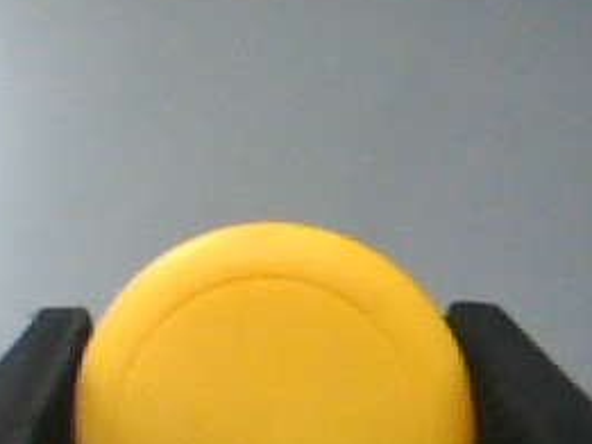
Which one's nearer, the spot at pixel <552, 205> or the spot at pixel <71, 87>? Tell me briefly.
Looks like the spot at pixel <552, 205>.

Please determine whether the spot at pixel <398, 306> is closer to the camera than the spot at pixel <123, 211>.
Yes

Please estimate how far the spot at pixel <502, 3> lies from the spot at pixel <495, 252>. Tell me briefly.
Best guess: 2.2ft.

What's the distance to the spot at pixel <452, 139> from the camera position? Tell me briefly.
5.8ft.

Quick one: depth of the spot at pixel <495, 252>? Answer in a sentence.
The depth is 5.2ft.

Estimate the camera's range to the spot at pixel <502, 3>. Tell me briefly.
6.7ft from the camera.

